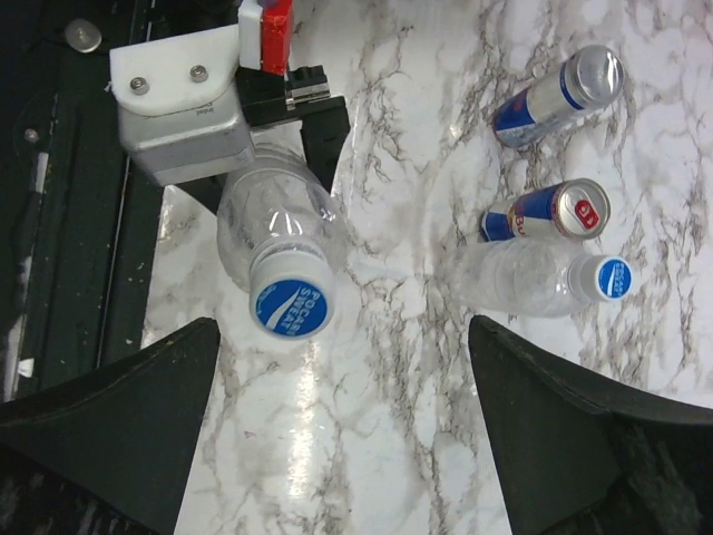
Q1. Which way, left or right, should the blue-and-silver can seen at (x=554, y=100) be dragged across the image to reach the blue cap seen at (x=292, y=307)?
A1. left

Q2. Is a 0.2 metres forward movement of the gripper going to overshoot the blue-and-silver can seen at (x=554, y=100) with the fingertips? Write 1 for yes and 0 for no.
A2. 0

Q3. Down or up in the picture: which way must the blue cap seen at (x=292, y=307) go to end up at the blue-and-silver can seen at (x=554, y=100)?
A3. up

